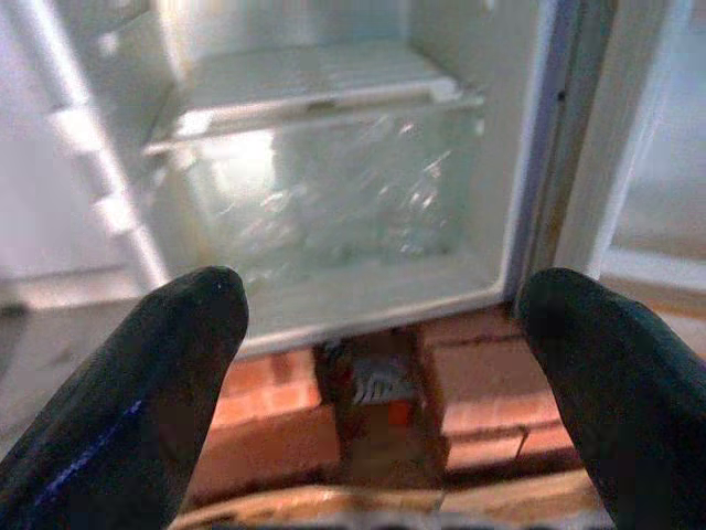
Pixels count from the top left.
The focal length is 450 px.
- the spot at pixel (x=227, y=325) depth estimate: 92 millimetres
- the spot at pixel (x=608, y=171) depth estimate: 351 millimetres
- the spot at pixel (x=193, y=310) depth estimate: 76 millimetres
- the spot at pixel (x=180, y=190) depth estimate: 509 millimetres
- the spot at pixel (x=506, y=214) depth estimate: 493 millimetres
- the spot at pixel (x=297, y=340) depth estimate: 552 millimetres
